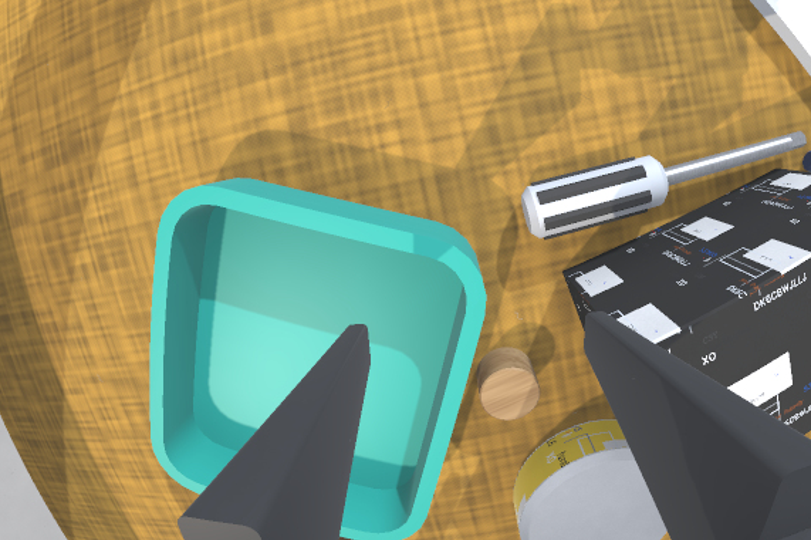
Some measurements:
Q1. Would the tool's pointing direction hit within 5 cm of the tray at (284, 314)? Answer yes or no.
A1. No

Q2. Would the tool's pointing direction hit within 4.5 cm of the screwdriver? Answer yes or no.
A2. No

Q3. Would the tool's pointing direction hit within 2.4 cm of the cylinder at (507, 384)? Answer yes or no.
A3. No

Q4. Would the tool's pointing direction hit within 3 cm of the surface at (284, 192)? Answer yes or no.
A4. No

Q5. My fingers vs the can at (585, 500): how far apart, left to right?
A5. 6 cm right

Q6. how far till the fingertips are even with the tray at (284, 314)
A6. Approx. 7 cm

